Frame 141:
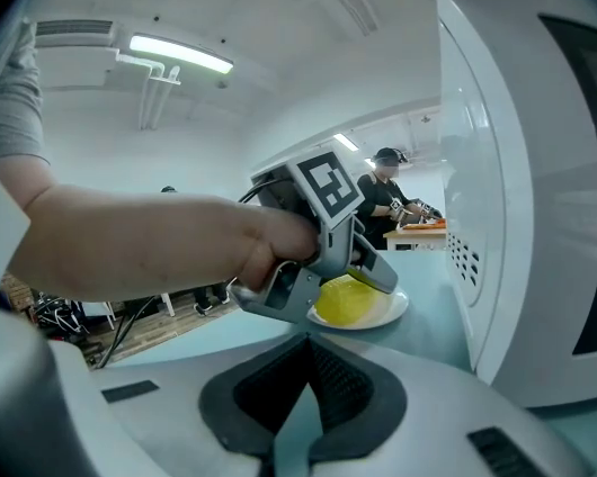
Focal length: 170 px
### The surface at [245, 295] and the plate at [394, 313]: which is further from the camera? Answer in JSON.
{"result": "plate at [394, 313]"}

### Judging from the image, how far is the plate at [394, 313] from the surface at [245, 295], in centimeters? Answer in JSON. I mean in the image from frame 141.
{"result_cm": 18}

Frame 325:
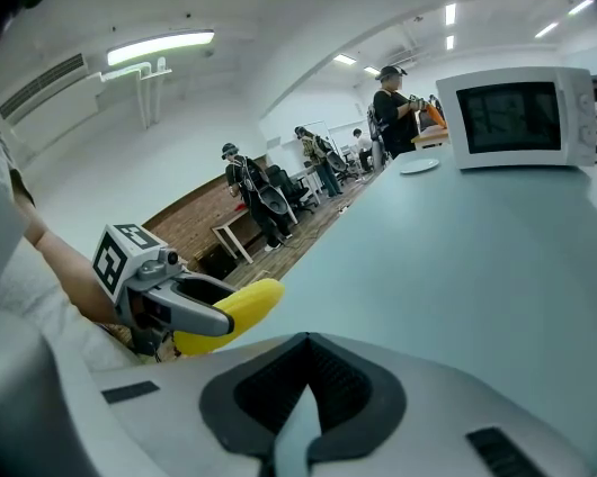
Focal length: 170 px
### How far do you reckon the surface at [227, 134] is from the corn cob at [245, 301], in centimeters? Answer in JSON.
{"result_cm": 351}

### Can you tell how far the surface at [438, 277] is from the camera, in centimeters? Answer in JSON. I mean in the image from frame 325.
{"result_cm": 17}

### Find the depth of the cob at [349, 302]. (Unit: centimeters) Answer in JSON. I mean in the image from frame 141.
{"result_cm": 19}

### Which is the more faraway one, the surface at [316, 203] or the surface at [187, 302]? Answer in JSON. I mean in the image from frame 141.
{"result": "surface at [187, 302]"}

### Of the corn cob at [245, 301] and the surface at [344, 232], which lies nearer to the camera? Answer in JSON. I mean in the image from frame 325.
{"result": "corn cob at [245, 301]"}

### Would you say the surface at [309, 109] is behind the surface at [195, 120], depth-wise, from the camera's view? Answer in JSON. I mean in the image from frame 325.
{"result": true}

